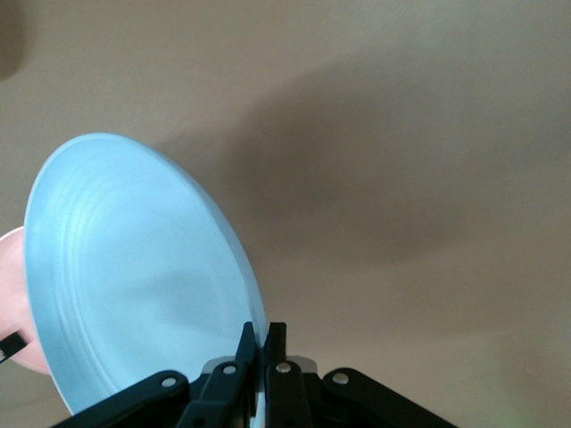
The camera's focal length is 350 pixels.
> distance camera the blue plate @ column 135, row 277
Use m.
0.206 metres.
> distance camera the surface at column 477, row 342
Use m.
0.388 metres.
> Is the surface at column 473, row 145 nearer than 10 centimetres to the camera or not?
No.
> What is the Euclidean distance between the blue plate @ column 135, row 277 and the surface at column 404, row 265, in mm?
268 millimetres.
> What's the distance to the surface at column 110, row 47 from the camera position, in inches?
12.9 inches.
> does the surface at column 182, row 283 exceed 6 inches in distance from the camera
Yes.
